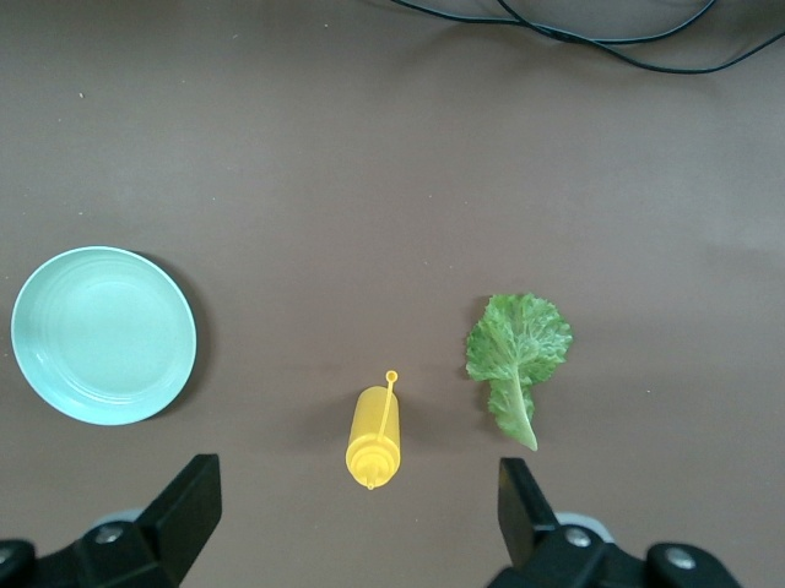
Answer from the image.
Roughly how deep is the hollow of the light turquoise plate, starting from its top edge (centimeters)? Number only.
2
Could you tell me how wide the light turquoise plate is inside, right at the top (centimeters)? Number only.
19
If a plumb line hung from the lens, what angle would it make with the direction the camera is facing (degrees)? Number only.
7
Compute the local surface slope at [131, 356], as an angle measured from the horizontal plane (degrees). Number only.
1
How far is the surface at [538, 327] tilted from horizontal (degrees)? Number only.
13
